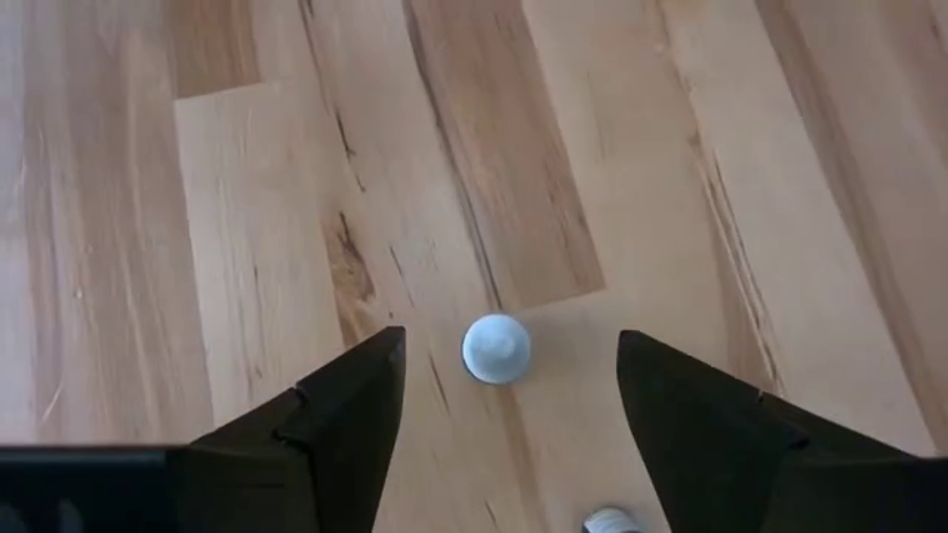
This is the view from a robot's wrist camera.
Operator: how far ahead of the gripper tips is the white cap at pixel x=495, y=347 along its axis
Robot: around 8 millimetres
